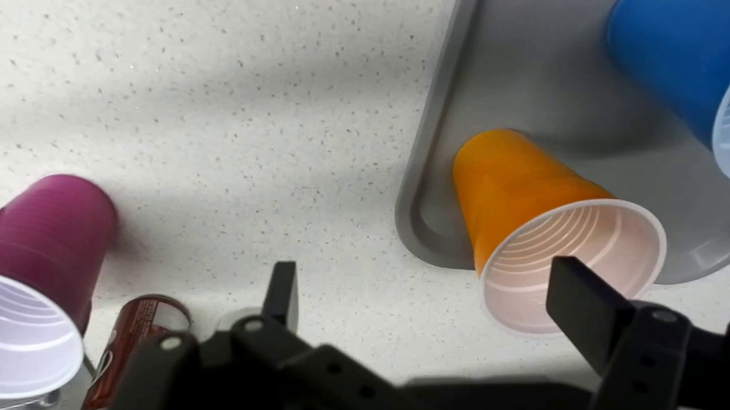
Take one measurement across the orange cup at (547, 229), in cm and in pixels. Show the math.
True span ≈ 8.7 cm
Opposite edges: (493, 320), (580, 176)
Span in the image = √((580 - 493)² + (320 - 176)²) = 168 px
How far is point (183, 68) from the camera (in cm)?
27.9
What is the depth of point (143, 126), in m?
0.297
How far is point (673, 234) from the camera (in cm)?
38.6
